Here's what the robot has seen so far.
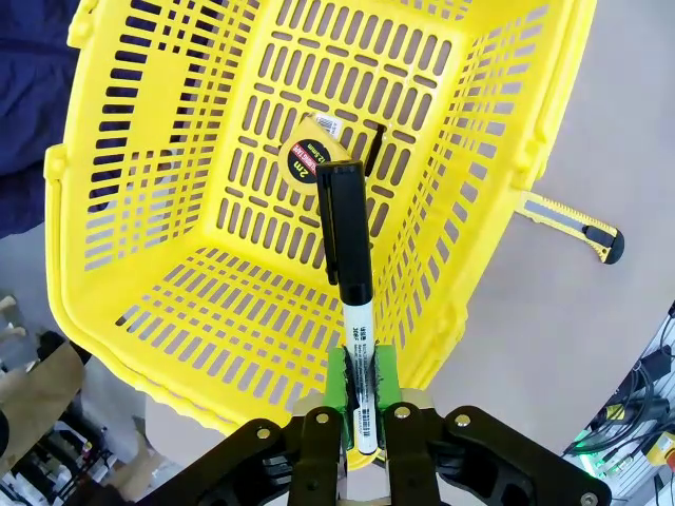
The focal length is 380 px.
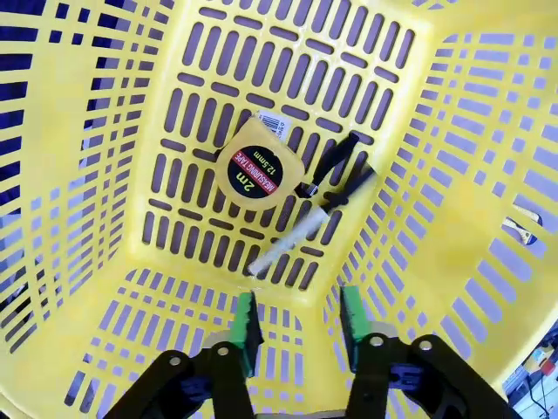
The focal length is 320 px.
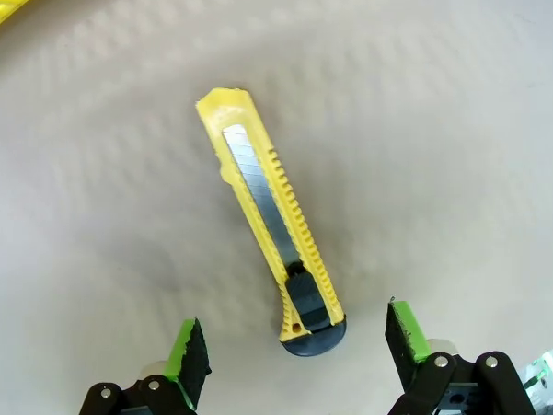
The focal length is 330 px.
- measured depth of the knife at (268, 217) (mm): 148
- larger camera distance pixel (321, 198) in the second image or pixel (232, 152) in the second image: pixel (321, 198) in the second image
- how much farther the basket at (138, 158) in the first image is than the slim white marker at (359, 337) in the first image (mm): 119
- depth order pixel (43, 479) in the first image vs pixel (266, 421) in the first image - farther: pixel (43, 479) in the first image
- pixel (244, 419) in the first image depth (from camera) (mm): 232
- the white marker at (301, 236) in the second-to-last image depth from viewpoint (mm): 260
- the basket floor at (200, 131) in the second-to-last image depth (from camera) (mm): 233
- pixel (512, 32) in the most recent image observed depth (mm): 127
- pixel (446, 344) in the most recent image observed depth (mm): 99
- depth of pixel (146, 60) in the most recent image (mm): 131
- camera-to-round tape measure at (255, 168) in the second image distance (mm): 222
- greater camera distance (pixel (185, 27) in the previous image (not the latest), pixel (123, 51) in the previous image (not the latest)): pixel (185, 27) in the previous image (not the latest)
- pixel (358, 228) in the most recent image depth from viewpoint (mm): 160
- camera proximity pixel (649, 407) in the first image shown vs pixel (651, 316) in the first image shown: pixel (651, 316) in the first image shown
